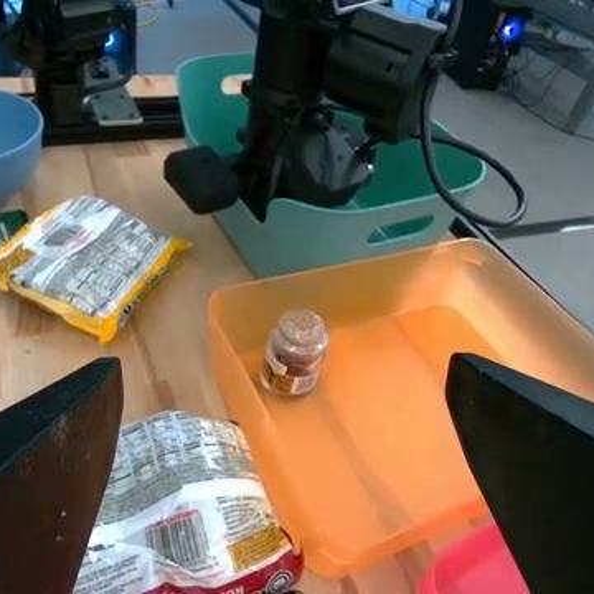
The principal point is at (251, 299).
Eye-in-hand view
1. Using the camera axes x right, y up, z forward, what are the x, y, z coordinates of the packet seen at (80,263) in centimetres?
(-12.8, 2.3, 40.9)
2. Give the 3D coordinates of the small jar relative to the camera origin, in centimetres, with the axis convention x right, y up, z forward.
(3.2, -3.6, 35.4)
